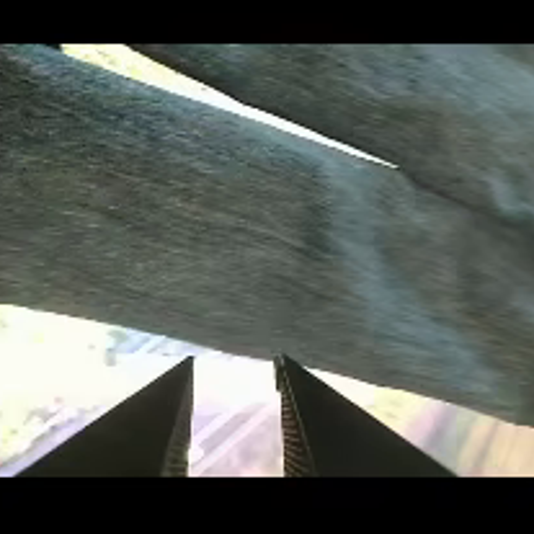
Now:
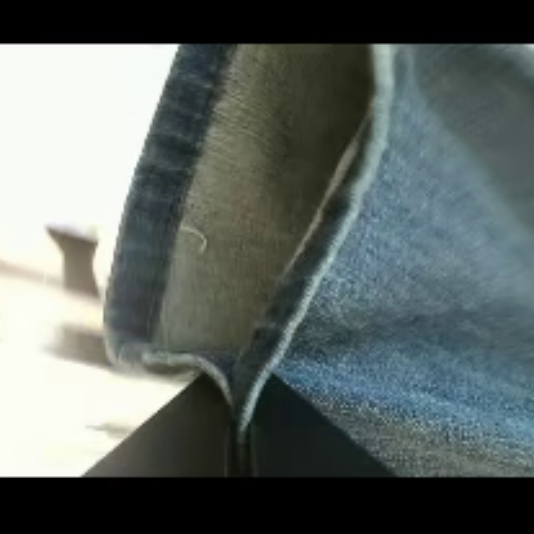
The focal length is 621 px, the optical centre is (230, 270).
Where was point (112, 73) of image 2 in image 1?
out of view
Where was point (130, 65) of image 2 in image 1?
out of view
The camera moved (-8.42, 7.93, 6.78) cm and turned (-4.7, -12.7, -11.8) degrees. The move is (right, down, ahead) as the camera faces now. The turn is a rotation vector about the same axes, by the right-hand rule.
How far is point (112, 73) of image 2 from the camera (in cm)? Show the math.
In image 1: out of view, so can't triangulate
Estimated depth ≈ 22.6 cm
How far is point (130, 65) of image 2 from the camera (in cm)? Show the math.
In image 1: out of view, so can't triangulate
Estimated depth ≈ 22.6 cm
